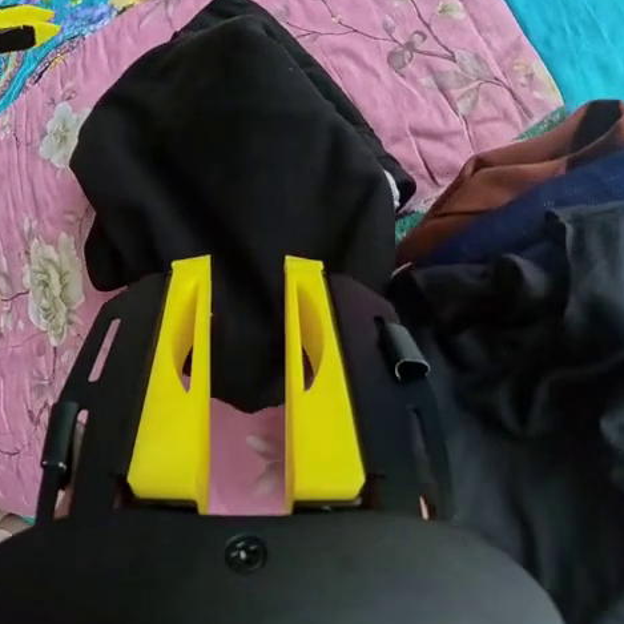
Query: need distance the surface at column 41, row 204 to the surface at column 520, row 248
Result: about 51.3 centimeters
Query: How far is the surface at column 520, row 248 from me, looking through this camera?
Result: about 13.4 centimeters
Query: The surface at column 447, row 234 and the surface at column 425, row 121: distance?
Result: about 17.4 centimeters
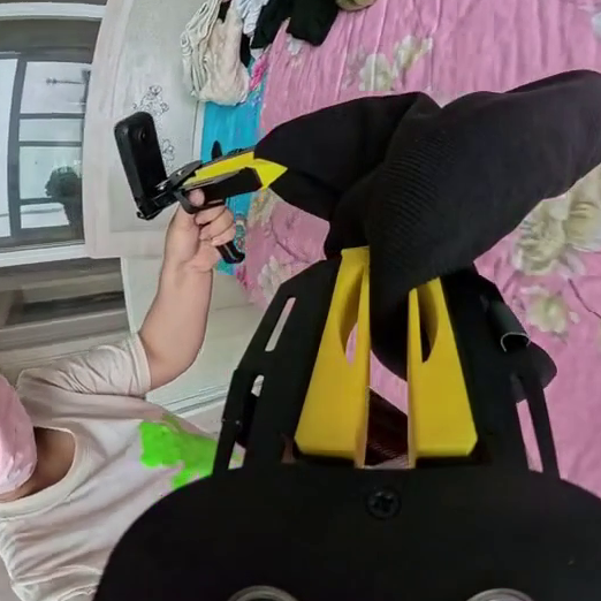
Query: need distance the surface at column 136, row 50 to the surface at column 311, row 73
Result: about 78.7 centimeters
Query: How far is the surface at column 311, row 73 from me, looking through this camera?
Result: about 58.3 centimeters
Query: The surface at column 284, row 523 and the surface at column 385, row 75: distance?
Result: about 57.0 centimeters
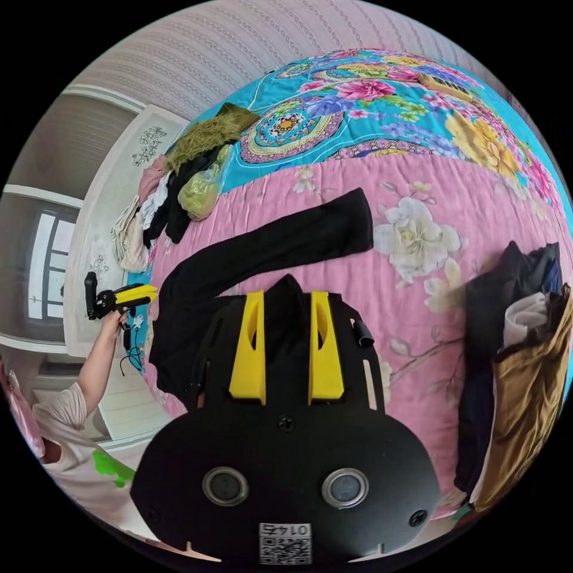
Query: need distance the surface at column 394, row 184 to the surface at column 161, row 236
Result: about 79.3 centimeters
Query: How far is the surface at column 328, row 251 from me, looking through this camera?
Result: about 23.1 centimeters
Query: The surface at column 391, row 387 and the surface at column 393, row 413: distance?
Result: about 4.3 centimeters
